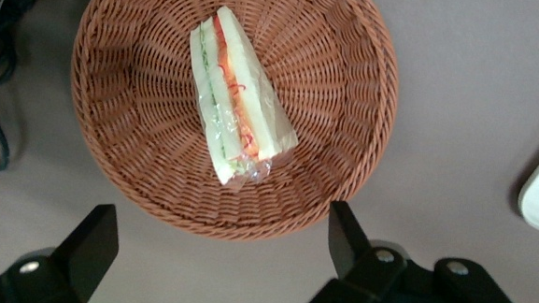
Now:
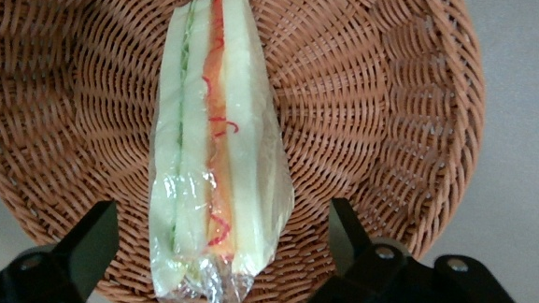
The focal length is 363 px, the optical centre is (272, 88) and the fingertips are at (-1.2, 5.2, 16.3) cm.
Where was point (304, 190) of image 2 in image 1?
[303, 130]
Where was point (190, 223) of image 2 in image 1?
[231, 142]
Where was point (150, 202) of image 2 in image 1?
[201, 141]
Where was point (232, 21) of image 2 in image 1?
[227, 29]
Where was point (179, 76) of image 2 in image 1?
[204, 69]
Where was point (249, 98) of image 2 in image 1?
[248, 69]
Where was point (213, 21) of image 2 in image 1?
[216, 33]
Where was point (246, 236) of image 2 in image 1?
[262, 139]
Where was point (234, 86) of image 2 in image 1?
[237, 65]
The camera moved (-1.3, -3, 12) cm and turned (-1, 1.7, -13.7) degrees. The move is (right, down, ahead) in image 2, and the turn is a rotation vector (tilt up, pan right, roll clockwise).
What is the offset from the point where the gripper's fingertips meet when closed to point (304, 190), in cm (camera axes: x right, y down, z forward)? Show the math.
Match in image 1: (303, 130)
Lens distortion: small
Without the rotation = (303, 130) rotated by (1, -1.7, 13.7) degrees = (282, 128)
Parallax in y = 128 − 190 = -62 px
Pixels from centre = 128 − 88 = 40 px
Depth = (focal length × move down − pixels from centre × move ahead) / parallax = (363 × (-3) − 40 × 12) / (-62) = (-1089 − 480) / (-62) = -1569 / (-62) = 25.3 cm
Right of the camera = (x − centre x) × depth / focal length = (304 − 272) × 25.3 / 363 = 2.2 cm
Down from the camera = (y − centre y) × depth / focal length = (190 − 88) × 25.3 / 363 = 7.1 cm
Offset = (right, down, depth) − fingertips = (2.2, 7.1, 25.3) − (-1.2, 5.2, 16.3) = (3.4, 1.9, 9.0) cm
Between the fingers? no
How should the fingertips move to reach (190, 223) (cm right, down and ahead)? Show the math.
Match in image 1: (231, 142)
Lens distortion: small
Without the rotation = (231, 142) rotated by (1, -1.7, 13.7) degrees = (209, 123)
Parallax in y = 123 − 223 = -100 px
Pixels from centre = 123 − 88 = 35 px
Depth = (focal length × move down − pixels from centre × move ahead) / parallax = (363 × (-3) − 35 × 12) / (-100) = (-1089 − 420) / (-100) = -1509 / (-100) = 15.1 cm
Right of the camera = (x − centre x) × depth / focal length = (190 − 272) × 15.1 / 363 = -3.4 cm
Down from the camera = (y − centre y) × depth / focal length = (223 − 88) × 15.1 / 363 = 5.6 cm
Offset = (right, down, depth) − fingertips = (-3.4, 5.6, 15.1) − (-1.2, 5.2, 16.3) = (-2.2, 0.4, -1.2) cm
Between the fingers? maybe
